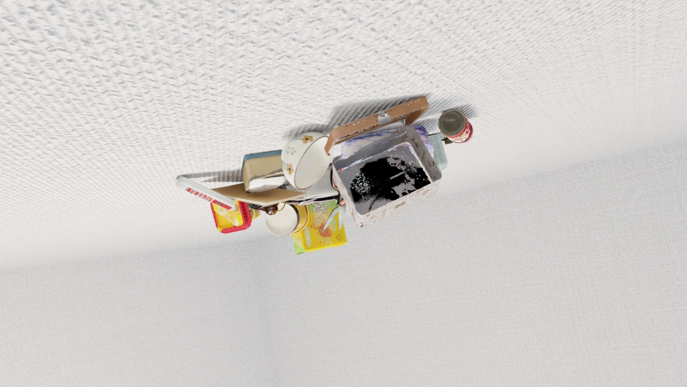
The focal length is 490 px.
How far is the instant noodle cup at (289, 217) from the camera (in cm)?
137.4
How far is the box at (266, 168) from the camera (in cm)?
107.6
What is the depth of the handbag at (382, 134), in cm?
105.8
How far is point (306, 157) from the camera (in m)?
0.892
